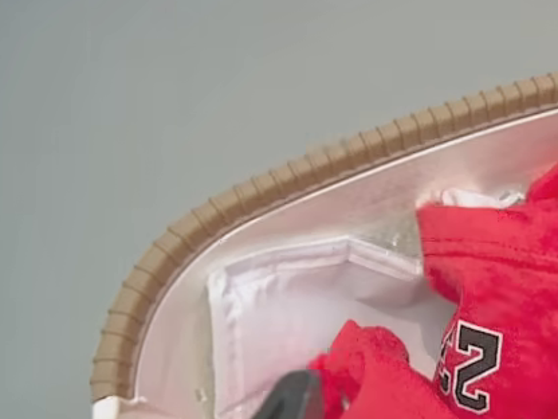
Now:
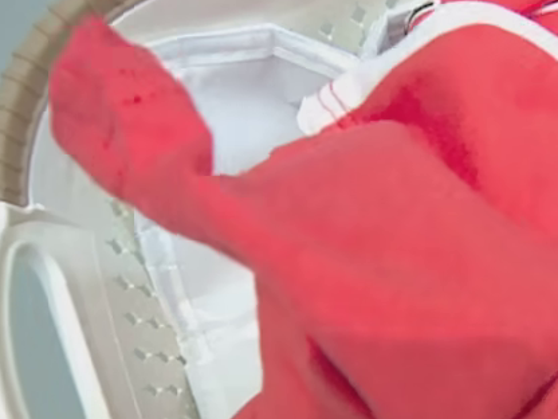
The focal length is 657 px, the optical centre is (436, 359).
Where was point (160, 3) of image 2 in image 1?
[261, 223]
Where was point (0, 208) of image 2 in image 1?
[112, 402]
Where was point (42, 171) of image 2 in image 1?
[147, 365]
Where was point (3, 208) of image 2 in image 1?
[114, 402]
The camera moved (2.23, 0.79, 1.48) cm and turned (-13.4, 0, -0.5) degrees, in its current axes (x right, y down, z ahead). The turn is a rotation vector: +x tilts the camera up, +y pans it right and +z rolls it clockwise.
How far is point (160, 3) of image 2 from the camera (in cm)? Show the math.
Match in image 1: (261, 223)
Lens distortion: too large to triangulate
Depth ≈ 19.0 cm
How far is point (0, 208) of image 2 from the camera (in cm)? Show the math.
Match in image 1: (112, 402)
Lens distortion: too large to triangulate
Depth ≈ 17.3 cm
